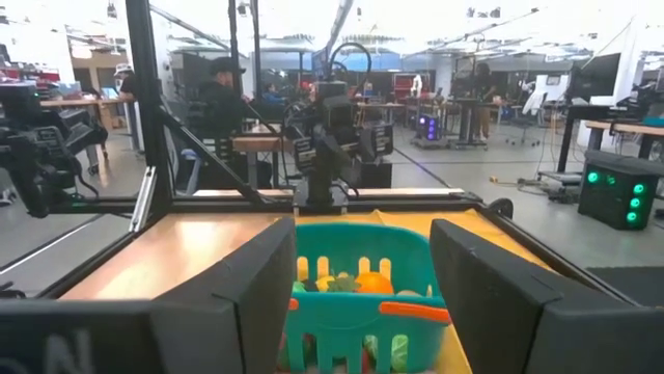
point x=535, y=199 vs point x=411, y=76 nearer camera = Point x=535, y=199.
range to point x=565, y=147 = 3.71 m.
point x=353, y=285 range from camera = 0.37 m.
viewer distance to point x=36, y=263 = 2.09 m.
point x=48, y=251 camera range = 2.23 m.
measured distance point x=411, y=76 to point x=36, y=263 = 4.44 m.
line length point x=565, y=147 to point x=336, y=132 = 4.04 m.
